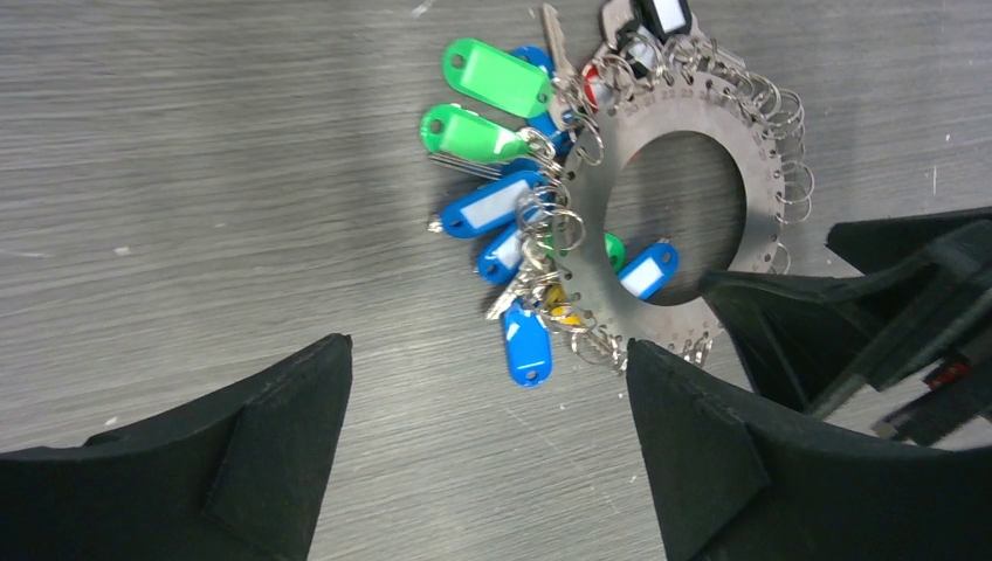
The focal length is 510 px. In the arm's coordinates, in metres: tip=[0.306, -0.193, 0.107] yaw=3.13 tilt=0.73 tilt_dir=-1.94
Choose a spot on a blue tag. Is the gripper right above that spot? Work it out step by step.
Blue tag: at (480, 210)
Going straight down, the gripper lands at: (433, 286)
Gap right in the image ≈ 0.018 m
Gap up in the image ≈ 0.035 m
Image right, in the arm's axes = (cos(yaw), sin(yaw)) = (cos(3.13), sin(3.13)) = (-1.000, 0.012)
Image up, in the arm's axes = (-sin(yaw), cos(yaw)) = (-0.012, -1.000)
Move = gap right · image right + gap up · image up = 0.018 · (-1.000, 0.012) + 0.035 · (-0.012, -1.000) = (-0.018, -0.035) m
Target = tip + move = (0.306, -0.193) + (-0.018, -0.035) = (0.288, -0.228) m
Distance to move = √((-0.018)² + (-0.035)²) = 0.039 m
Lined up (within 0.02 m)? 0.039 ≥ 0.02, so no
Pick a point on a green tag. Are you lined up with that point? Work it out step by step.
Green tag: at (487, 75)
Going straight down, the gripper lands at: (433, 286)
Gap right in the image ≈ 0.022 m
Gap up in the image ≈ 0.090 m
Image right, in the arm's axes = (cos(yaw), sin(yaw)) = (cos(3.13), sin(3.13)) = (-1.000, 0.012)
Image up, in the arm's axes = (-sin(yaw), cos(yaw)) = (-0.012, -1.000)
Move = gap right · image right + gap up · image up = 0.022 · (-1.000, 0.012) + 0.090 · (-0.012, -1.000) = (-0.023, -0.090) m
Target = tip + move = (0.306, -0.193) + (-0.023, -0.090) = (0.283, -0.283) m
Distance to move = √((-0.023)² + (-0.090)²) = 0.093 m
Lined up (within 0.02 m)? 0.093 ≥ 0.02, so no
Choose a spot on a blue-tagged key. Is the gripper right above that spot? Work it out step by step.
Blue-tagged key: at (649, 271)
Going straight down, the gripper lands at: (433, 286)
Gap right in the image ≈ 0.102 m
Gap up in the image ≈ 0.004 m
Image right, in the arm's axes = (cos(yaw), sin(yaw)) = (cos(3.13), sin(3.13)) = (-1.000, 0.012)
Image up, in the arm's axes = (-sin(yaw), cos(yaw)) = (-0.012, -1.000)
Move = gap right · image right + gap up · image up = 0.102 · (-1.000, 0.012) + 0.004 · (-0.012, -1.000) = (-0.102, -0.003) m
Target = tip + move = (0.306, -0.193) + (-0.102, -0.003) = (0.204, -0.196) m
Distance to move = √((-0.102)² + (-0.003)²) = 0.102 m
Lined up (within 0.02 m)? 0.102 ≥ 0.02, so no
